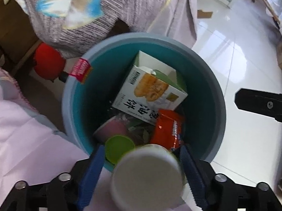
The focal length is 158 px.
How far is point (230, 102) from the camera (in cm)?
76.0
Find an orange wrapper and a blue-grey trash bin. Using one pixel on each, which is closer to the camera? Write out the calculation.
Orange wrapper: pixel (169, 129), depth ≈ 24.7 cm
Blue-grey trash bin: pixel (218, 100), depth ≈ 22.4 cm
Comparison: 22.4 < 24.7
Closer: blue-grey trash bin
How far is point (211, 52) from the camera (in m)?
0.85
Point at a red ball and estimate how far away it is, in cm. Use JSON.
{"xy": [47, 62], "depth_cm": 53.2}
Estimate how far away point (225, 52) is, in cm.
88.7
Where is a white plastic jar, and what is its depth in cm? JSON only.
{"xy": [147, 180], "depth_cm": 9.8}
